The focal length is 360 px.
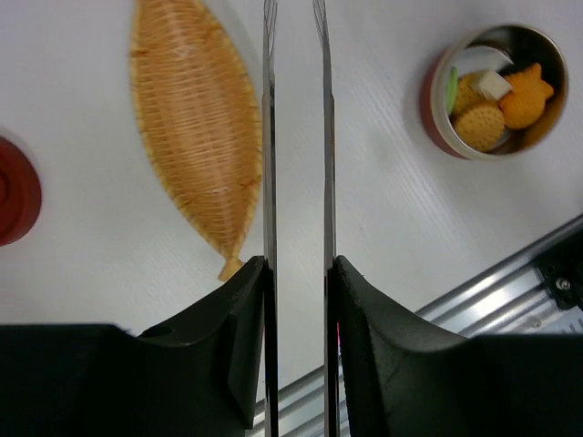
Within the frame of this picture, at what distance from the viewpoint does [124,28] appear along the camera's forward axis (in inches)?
12.85

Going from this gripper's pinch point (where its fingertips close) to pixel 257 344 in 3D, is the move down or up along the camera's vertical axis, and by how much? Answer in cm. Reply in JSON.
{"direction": "down", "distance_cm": 2.0}

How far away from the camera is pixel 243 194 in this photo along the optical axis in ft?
1.091

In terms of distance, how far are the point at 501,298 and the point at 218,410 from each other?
0.409m

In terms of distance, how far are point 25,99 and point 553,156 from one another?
52.9cm

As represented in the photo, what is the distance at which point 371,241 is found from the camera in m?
0.375

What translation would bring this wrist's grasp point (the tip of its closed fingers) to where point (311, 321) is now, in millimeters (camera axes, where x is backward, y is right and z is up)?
(-239, 16, -93)

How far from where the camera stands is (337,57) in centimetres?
34.1

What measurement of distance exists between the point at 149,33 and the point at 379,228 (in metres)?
0.280

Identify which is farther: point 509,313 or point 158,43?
point 509,313

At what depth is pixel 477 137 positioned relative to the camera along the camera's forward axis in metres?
0.332

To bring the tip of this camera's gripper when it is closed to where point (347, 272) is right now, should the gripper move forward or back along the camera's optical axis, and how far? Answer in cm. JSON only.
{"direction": "back", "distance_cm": 2.8}

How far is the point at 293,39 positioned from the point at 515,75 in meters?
0.203

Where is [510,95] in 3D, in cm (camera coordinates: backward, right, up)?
(-31.8, 19.4, 11.2)

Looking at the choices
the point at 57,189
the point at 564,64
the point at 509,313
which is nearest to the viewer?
the point at 564,64

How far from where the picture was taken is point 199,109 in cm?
33.4

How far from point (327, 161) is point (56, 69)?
271 millimetres

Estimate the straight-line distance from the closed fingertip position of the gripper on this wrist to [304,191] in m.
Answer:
0.218

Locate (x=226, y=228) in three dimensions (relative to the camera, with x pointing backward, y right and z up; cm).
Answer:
(-33.4, -6.5, -0.8)

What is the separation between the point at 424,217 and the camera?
373 millimetres

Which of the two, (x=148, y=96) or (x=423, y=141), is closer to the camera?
(x=148, y=96)

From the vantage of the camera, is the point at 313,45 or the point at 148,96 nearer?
the point at 148,96

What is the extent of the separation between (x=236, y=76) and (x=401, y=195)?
0.650 ft

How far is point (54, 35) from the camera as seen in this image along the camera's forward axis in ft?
1.067

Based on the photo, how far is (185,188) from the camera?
0.332 metres

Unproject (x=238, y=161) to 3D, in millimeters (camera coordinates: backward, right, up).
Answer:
(-339, -55, 55)

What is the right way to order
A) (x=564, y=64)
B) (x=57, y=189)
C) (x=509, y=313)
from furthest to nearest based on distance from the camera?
1. (x=509, y=313)
2. (x=57, y=189)
3. (x=564, y=64)
